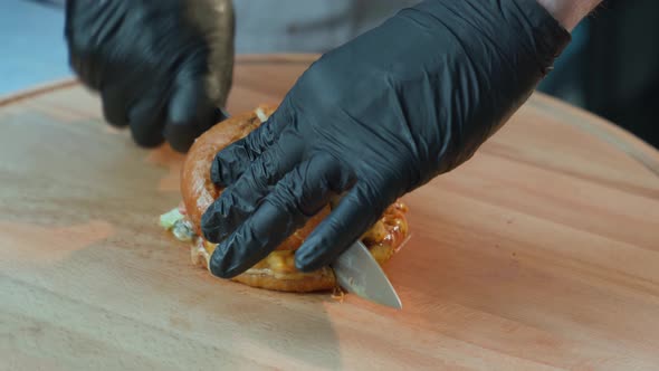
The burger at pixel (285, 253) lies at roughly 52.4 centimetres from the camera.
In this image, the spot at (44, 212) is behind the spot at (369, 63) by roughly 8.0 centimetres.
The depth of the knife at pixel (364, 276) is 50.4 centimetres.
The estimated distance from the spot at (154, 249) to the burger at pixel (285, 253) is 7.7 centimetres.
